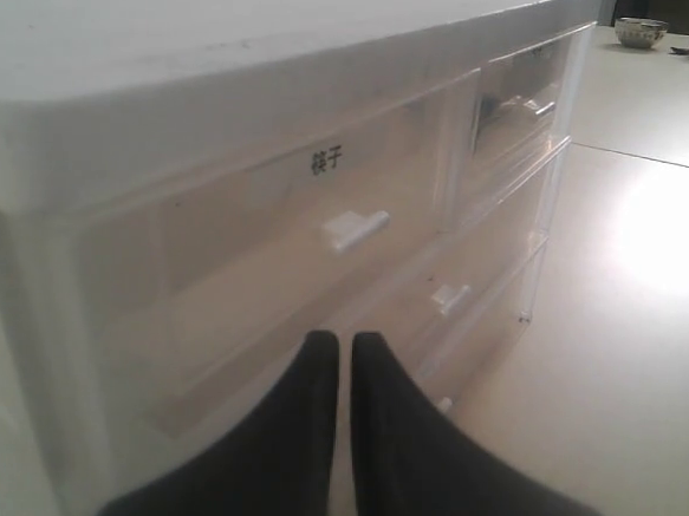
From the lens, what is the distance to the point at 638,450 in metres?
0.34

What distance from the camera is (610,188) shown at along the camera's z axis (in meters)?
0.66

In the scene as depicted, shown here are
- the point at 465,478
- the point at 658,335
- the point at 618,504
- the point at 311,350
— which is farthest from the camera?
the point at 658,335

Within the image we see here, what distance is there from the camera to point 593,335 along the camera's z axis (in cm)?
42.9

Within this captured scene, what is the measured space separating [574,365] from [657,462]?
0.08 meters

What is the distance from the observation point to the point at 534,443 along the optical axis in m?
0.34

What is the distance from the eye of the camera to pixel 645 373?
396mm

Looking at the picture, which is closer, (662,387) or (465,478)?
(465,478)

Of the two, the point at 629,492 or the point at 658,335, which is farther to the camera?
the point at 658,335

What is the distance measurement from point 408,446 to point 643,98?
3.653 ft

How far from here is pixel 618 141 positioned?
0.81 meters

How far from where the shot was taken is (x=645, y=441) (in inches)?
13.60

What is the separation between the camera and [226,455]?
73 mm

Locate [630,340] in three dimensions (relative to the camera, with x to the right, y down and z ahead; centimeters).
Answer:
(20.8, 6.0, 42.5)

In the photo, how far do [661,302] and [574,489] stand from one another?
0.714ft

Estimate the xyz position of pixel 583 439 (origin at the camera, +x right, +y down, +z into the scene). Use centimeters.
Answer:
(14.0, 10.6, 34.6)

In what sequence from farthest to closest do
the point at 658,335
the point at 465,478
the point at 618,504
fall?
the point at 658,335 > the point at 618,504 > the point at 465,478

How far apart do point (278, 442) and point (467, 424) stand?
0.947 feet

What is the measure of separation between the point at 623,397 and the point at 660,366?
0.157ft

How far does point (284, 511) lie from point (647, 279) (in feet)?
1.68

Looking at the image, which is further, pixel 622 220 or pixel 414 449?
pixel 622 220

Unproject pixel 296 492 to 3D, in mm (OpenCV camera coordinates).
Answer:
(-5, 24, 60)

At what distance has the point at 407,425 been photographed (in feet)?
0.25
